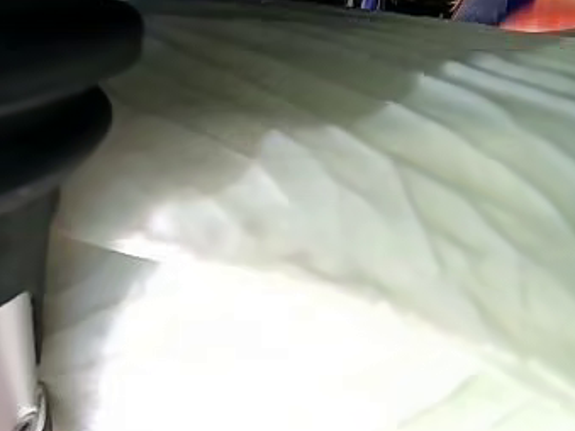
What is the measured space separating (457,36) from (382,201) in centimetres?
3.9

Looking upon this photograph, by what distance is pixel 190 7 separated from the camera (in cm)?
10.8

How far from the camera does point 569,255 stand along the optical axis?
0.310ft

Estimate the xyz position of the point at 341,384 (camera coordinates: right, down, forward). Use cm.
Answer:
(1.0, 3.0, 9.3)

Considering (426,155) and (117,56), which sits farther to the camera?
(426,155)

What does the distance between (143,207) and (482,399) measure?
0.214ft

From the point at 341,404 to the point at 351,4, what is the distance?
3.11 inches

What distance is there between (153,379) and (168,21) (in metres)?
0.07

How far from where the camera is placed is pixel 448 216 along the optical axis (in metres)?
0.10

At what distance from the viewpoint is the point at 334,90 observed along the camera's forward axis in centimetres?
10.4

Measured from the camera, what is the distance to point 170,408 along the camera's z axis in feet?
0.35

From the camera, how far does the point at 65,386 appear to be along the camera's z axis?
0.11 m

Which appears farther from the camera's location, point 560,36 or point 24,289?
point 560,36

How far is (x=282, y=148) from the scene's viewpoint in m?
0.10

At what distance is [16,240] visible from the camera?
0.239 feet

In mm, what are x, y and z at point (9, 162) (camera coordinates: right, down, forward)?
(-33, -6, 63)

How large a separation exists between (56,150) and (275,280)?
0.04 m

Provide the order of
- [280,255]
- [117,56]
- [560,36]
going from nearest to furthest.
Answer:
[117,56], [280,255], [560,36]

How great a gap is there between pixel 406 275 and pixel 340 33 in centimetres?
5.1

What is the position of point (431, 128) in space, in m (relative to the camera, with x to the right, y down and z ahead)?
(0.027, -0.016, 0.103)

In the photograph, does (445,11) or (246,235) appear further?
(445,11)

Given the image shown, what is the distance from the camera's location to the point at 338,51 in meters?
0.11

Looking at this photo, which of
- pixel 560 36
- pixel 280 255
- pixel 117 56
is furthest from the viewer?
pixel 560 36
